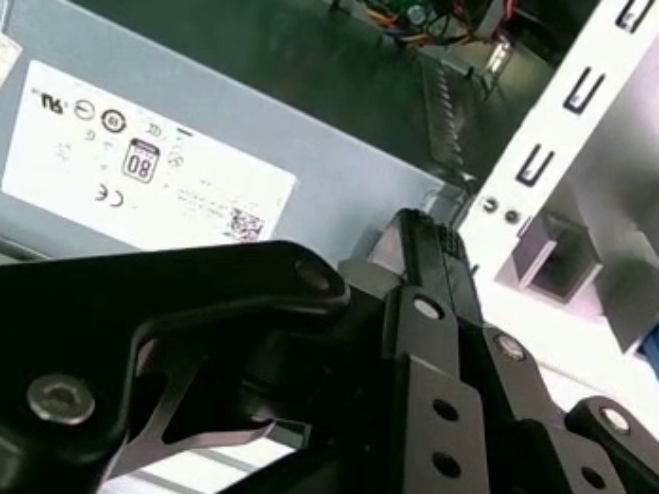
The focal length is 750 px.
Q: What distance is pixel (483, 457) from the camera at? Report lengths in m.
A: 0.086 meters
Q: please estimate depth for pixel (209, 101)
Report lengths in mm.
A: 208 millimeters
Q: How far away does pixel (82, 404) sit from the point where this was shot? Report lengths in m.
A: 0.074 meters
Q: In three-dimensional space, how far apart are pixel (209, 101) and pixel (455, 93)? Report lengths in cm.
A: 13.0 centimeters
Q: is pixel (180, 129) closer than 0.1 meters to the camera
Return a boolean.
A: False
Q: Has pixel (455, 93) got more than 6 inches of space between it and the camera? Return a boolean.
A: True
